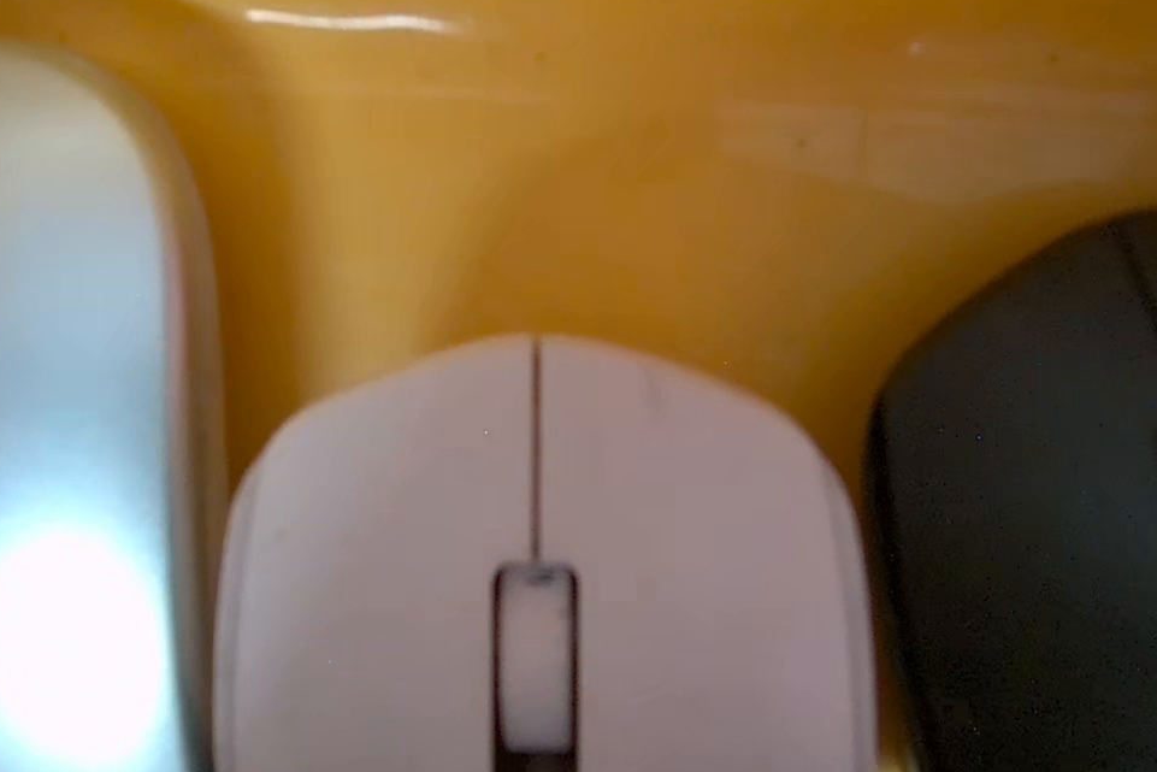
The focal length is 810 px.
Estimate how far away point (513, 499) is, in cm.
7.7
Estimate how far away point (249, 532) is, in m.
0.079
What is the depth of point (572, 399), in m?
0.078
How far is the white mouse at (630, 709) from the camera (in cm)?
7.7
